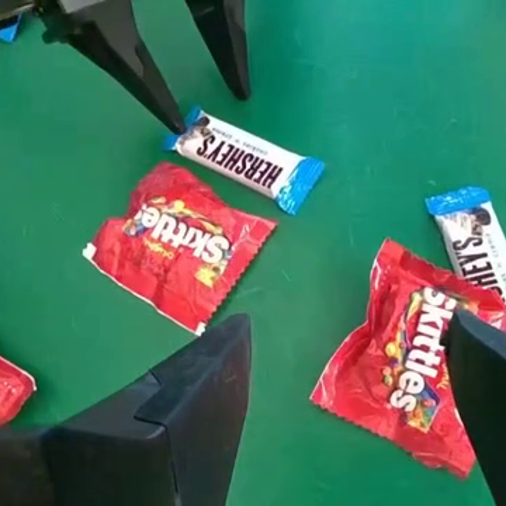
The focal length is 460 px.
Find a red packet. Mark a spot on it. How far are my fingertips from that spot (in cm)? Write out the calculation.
Where the fingertips would meet: pixel (353, 331), depth ≈ 10.9 cm
Red packet: pixel (381, 387), depth ≈ 19.5 cm
Ahead = object depth − fingertip depth = 19.5 − 10.9 = 8.6 cm
Right of the fingertips ≈ 2.0 cm
Down from the fingertips ≈ 3.9 cm
Distance = √(ahead² + right² + down²) = √(8.6² + 2.0² + 3.9²) = 9.7 cm
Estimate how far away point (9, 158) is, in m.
0.274
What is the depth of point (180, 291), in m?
0.227
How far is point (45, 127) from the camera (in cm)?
28.2
